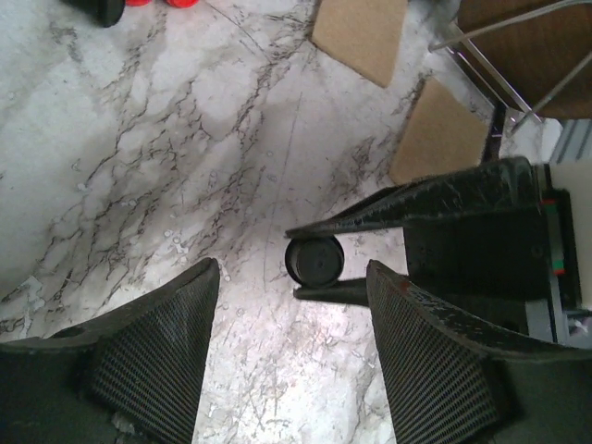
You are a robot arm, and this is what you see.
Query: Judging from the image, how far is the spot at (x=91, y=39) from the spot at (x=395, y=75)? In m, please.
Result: Somewhere around 0.297 m.
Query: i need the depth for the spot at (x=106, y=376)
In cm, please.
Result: About 6.5 cm from the camera.
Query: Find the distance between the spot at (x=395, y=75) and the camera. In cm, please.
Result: The spot at (x=395, y=75) sits about 40.2 cm away.
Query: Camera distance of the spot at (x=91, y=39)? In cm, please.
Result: Looks like 26.8 cm.
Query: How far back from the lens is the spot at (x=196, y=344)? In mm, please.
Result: Estimated at 117 mm.
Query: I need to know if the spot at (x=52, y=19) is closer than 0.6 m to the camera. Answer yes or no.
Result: Yes.
